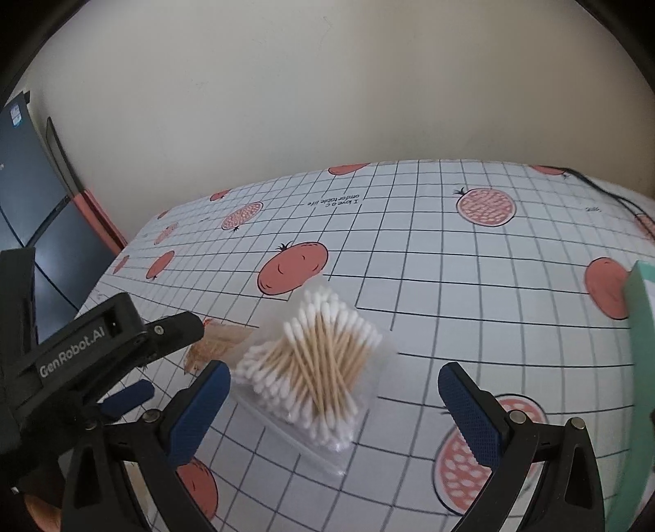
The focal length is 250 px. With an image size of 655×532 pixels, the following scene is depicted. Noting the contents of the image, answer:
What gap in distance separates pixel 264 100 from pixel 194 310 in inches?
15.63

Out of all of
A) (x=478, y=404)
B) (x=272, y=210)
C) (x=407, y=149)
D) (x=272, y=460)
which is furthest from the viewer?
(x=407, y=149)

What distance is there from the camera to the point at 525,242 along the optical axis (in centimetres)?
16.2

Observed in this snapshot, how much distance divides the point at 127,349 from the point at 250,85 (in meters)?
0.49

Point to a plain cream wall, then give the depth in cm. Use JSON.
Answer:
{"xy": [328, 94], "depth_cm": 32.9}

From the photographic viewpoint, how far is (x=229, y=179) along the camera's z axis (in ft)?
1.78

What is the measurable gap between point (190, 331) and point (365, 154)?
1.322 feet

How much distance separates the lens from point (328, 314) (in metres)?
0.13

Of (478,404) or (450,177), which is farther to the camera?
(450,177)

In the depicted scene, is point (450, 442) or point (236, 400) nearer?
point (450, 442)

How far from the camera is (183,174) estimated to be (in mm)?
572

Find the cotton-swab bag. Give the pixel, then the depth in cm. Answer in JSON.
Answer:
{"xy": [315, 364], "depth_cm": 11.9}

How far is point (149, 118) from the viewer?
0.44 meters

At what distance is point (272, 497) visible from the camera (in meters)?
0.10

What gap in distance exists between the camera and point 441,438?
10.4cm

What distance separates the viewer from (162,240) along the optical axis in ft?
1.45

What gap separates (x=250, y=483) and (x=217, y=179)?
2.102 feet

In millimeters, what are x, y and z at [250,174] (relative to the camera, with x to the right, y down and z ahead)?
(-184, -261, 510)

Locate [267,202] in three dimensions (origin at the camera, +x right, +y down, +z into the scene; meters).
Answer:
(-0.097, -0.129, 0.353)
